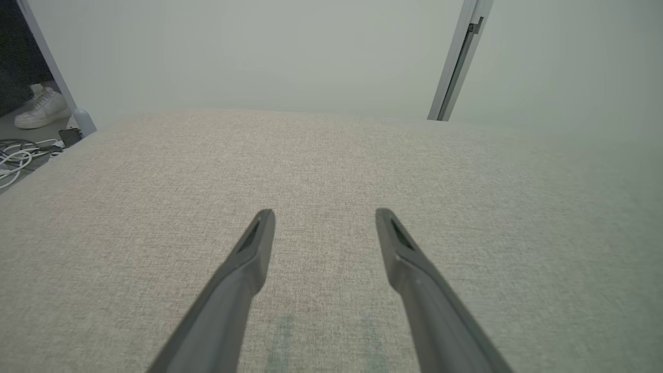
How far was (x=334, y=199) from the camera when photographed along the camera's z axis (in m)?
0.225

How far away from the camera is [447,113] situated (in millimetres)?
704

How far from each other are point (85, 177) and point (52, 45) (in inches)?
24.86

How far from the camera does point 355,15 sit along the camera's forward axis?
0.548 metres

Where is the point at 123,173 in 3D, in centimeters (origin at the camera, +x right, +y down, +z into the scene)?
(-20.6, -2.4, 24.7)

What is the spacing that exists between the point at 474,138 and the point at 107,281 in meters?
0.415

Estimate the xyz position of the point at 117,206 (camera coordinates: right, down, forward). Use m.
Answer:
(-0.180, 0.007, 0.210)

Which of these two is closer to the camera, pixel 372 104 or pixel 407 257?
pixel 407 257

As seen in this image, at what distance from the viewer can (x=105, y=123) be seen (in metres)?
0.701

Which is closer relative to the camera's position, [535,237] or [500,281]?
[500,281]

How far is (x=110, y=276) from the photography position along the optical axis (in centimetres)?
16.3

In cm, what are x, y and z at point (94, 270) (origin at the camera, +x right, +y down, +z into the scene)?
(-16.0, 4.9, 16.6)

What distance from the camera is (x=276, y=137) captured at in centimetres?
31.7

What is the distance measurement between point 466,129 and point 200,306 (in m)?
0.417

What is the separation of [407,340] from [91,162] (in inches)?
13.56

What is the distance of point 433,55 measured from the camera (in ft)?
1.981

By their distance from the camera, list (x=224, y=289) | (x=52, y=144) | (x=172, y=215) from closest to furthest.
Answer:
(x=224, y=289) < (x=172, y=215) < (x=52, y=144)

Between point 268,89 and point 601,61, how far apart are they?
84.6cm

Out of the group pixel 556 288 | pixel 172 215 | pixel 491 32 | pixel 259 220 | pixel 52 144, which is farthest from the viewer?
pixel 52 144

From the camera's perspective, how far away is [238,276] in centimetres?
7.2

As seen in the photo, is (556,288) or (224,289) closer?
(224,289)

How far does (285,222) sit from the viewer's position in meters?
0.202

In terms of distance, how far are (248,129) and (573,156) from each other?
43.8cm
